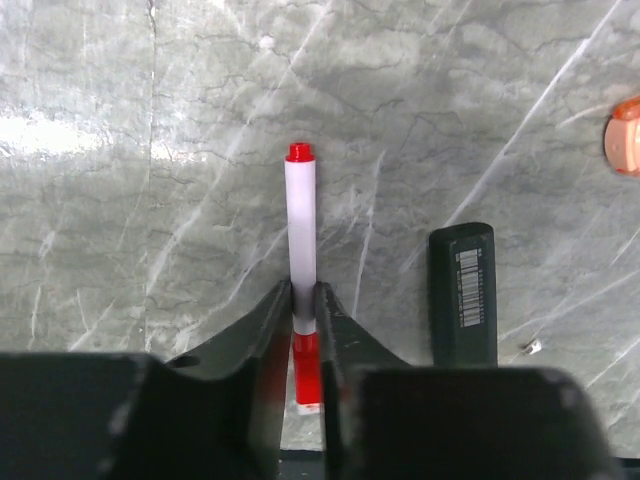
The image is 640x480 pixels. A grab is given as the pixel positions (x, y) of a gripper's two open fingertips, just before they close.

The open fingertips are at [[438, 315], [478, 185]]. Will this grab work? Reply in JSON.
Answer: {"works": false, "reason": "finger_hits_object"}

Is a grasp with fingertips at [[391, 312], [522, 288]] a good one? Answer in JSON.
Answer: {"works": true}

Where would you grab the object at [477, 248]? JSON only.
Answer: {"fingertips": [[402, 302], [512, 278]]}

